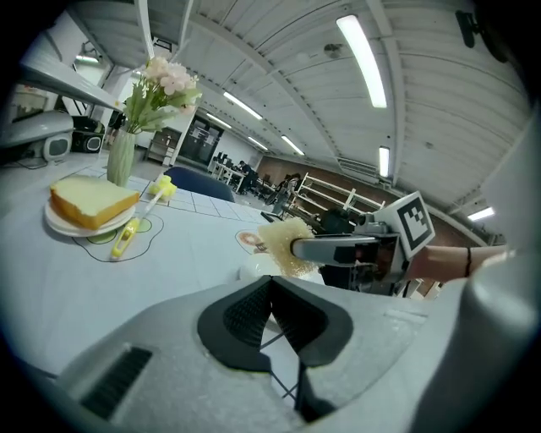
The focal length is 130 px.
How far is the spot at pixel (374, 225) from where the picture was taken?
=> 144 millimeters.
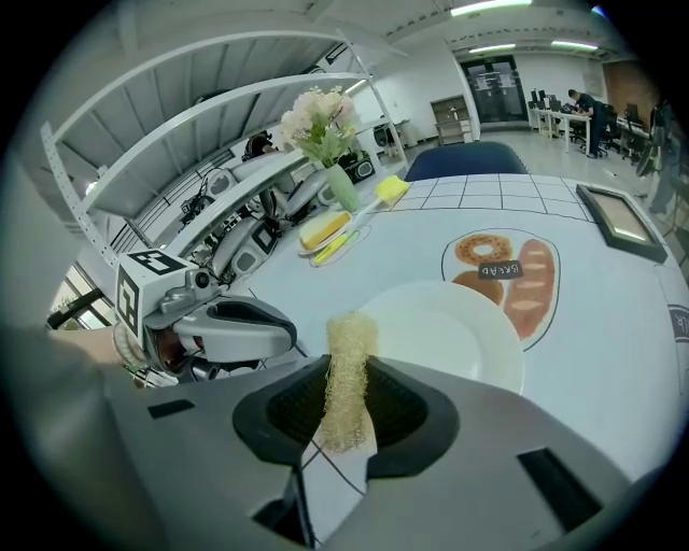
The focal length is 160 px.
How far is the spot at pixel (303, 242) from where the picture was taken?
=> 326 millimeters.
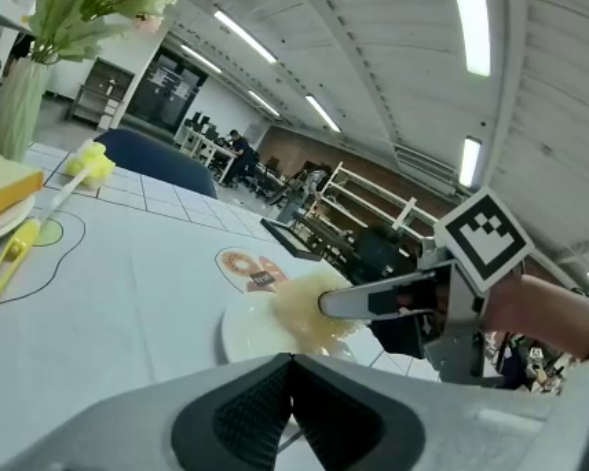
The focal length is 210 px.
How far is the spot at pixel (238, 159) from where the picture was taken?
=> 4126 millimeters.
